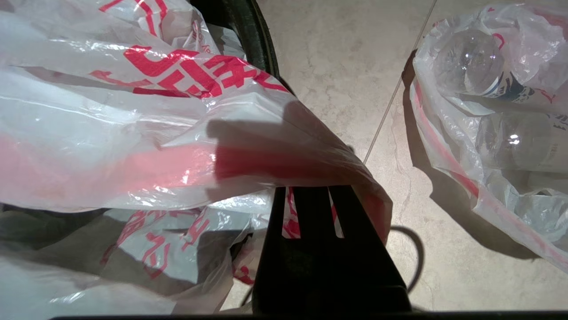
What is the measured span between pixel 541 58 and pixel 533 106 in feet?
0.145

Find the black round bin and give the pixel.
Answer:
(249, 35)

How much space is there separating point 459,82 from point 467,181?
0.387 ft

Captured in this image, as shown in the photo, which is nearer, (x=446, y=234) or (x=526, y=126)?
(x=526, y=126)

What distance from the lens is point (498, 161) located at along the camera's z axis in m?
0.316

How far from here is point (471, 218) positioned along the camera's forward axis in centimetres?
35.3

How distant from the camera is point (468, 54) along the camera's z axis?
11.60 inches

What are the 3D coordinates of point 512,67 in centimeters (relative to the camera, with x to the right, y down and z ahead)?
(21.3, -8.9, 26.7)

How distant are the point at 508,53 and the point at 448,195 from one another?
0.172 m

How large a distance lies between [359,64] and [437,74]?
11.0cm

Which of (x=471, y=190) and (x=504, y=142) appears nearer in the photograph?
(x=471, y=190)

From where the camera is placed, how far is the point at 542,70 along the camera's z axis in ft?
0.819

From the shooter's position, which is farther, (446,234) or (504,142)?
(446,234)

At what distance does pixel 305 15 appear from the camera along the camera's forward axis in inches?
16.59

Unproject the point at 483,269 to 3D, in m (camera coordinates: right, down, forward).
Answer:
(0.238, 0.130, 0.344)

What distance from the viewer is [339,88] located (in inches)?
15.75

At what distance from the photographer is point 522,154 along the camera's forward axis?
0.294 metres

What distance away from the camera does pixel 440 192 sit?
14.27 inches
